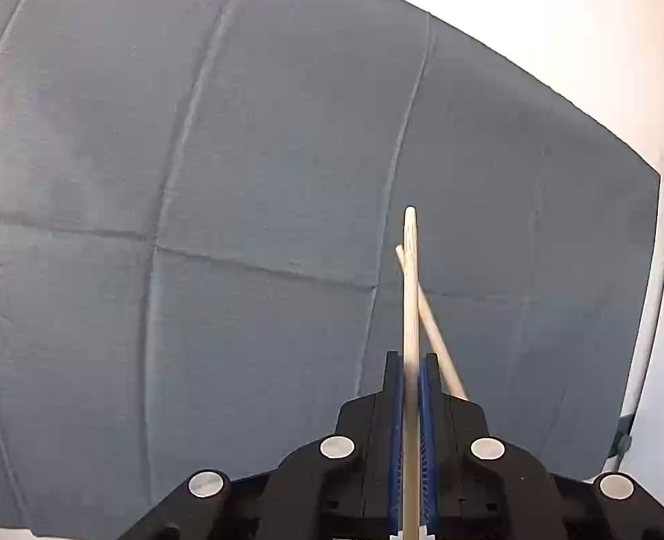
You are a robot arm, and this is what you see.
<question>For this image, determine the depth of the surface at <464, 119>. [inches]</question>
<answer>16.8 in.</answer>
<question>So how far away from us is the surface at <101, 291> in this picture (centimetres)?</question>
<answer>30.9 cm.</answer>
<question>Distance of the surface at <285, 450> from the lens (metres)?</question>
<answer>0.385 m.</answer>
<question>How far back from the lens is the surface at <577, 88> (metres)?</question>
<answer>0.503 m.</answer>
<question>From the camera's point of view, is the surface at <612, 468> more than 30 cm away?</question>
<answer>Yep.</answer>
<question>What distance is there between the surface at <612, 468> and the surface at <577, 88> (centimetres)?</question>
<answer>76.5 cm.</answer>
